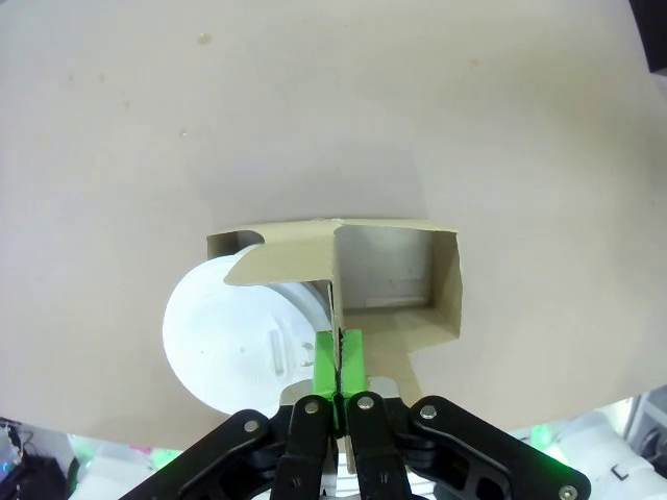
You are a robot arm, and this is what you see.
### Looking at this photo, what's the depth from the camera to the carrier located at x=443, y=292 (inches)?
around 13.1 inches

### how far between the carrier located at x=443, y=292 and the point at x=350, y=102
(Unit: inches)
around 7.6 inches

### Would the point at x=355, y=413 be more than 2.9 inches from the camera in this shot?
yes

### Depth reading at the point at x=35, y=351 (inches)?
around 14.1 inches

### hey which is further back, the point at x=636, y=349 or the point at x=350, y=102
the point at x=636, y=349

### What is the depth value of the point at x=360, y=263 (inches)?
around 13.9 inches

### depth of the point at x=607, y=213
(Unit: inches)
around 13.7 inches

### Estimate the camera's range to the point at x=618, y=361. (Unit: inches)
around 15.0 inches

